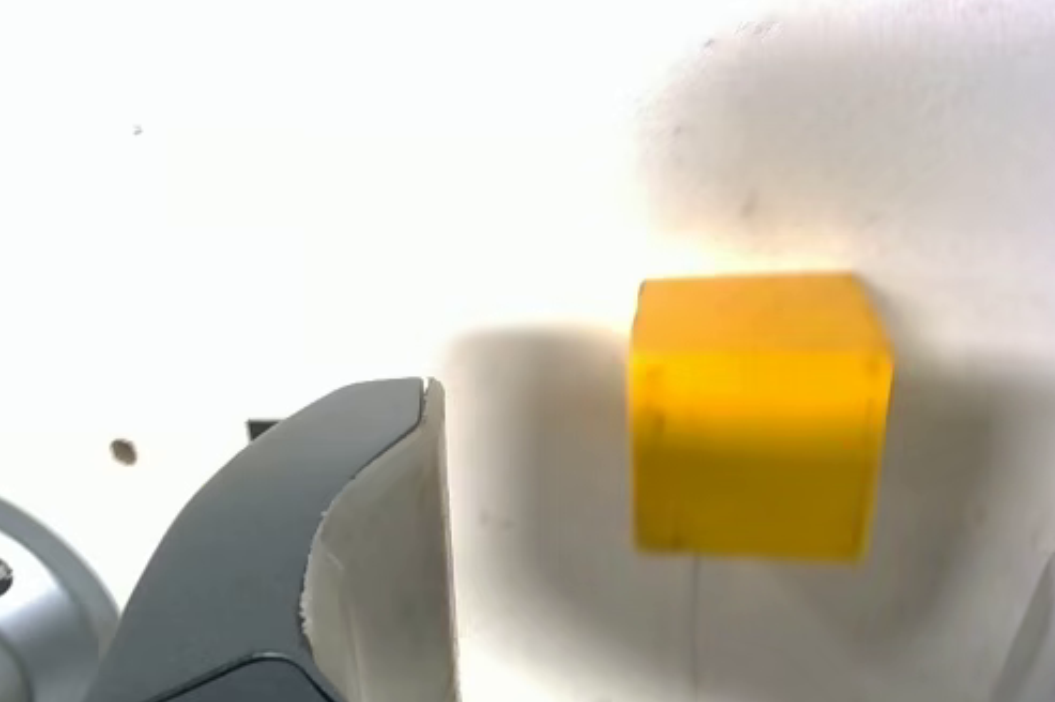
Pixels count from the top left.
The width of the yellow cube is 1.6 inches.
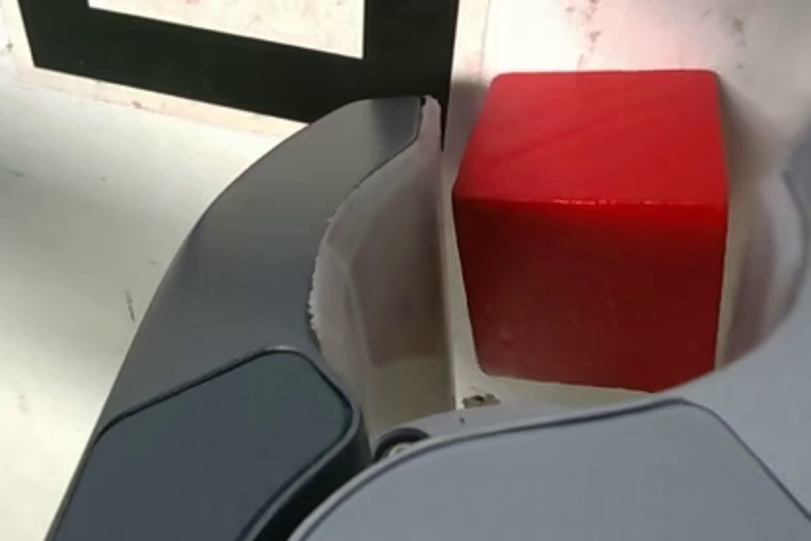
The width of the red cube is 1.5 inches.
